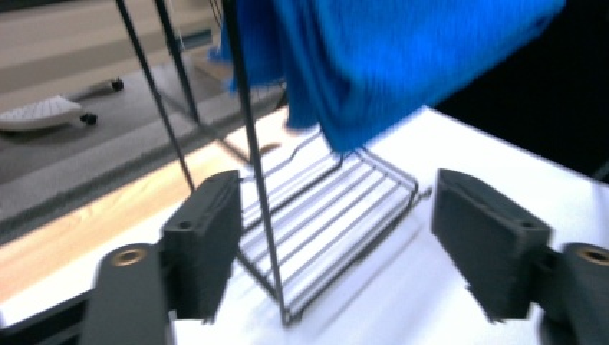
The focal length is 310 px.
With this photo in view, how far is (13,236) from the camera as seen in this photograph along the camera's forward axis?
42.90 inches

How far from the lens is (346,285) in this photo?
302mm

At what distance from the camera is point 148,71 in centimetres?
19.2

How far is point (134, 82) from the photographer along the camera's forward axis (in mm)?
1842

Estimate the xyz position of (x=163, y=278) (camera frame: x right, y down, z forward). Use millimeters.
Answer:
(-30, 22, 64)

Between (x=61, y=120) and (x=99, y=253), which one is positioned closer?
(x=99, y=253)

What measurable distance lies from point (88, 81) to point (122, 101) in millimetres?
564

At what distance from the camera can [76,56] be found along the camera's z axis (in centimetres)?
110.0

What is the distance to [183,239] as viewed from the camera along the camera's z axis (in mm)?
68

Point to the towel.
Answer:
(388, 65)

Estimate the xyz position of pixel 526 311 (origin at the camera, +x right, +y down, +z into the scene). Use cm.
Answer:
(5.0, 3.1, 7.0)

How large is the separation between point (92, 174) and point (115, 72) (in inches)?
17.08

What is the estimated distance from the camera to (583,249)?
0.208ft

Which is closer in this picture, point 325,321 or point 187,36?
point 325,321

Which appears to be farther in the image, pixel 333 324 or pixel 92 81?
pixel 92 81

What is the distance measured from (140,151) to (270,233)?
143.4cm

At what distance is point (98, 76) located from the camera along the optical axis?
118.2cm

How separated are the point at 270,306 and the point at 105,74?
127.2 cm
